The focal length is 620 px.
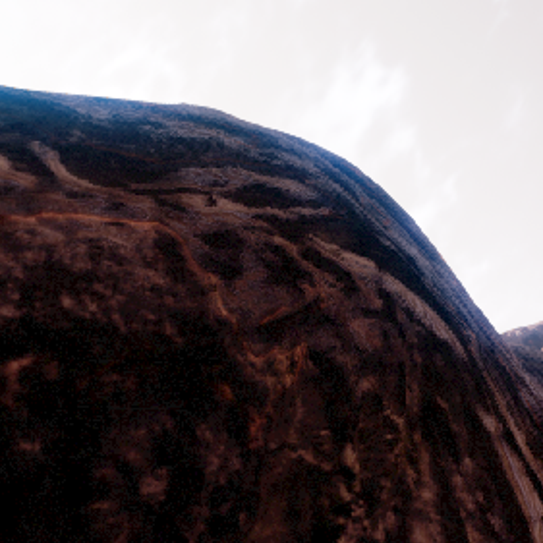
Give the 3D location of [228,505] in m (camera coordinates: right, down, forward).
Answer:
(-0.04, 0.25, 0.62)

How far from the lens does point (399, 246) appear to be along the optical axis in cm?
143

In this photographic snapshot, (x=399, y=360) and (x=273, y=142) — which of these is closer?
(x=399, y=360)

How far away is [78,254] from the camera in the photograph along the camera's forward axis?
2.58ft

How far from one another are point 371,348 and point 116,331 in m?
0.40

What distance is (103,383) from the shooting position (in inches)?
25.8

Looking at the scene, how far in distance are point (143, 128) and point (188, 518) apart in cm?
87

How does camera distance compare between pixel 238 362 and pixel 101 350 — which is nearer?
pixel 101 350

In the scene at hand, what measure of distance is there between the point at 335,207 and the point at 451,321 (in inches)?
13.3

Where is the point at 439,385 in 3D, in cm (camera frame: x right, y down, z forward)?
(28, 19, 99)

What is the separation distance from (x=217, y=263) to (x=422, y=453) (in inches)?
15.5

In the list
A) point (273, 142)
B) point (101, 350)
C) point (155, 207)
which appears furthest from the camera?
point (273, 142)

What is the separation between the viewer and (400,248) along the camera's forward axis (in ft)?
4.70

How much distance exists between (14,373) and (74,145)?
545 mm

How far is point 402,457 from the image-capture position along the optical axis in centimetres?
81

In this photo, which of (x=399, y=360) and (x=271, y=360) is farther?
(x=399, y=360)

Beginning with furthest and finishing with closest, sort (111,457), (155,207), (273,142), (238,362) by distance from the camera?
1. (273,142)
2. (155,207)
3. (238,362)
4. (111,457)

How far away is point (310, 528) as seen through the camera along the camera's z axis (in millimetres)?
651

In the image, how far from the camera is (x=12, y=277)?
2.35 feet

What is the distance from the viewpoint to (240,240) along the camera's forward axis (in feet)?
3.22

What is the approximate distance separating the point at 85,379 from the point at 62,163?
0.46 m

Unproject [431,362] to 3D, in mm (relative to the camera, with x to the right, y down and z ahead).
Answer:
(272, 157, 1030)

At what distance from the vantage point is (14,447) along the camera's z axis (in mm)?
562
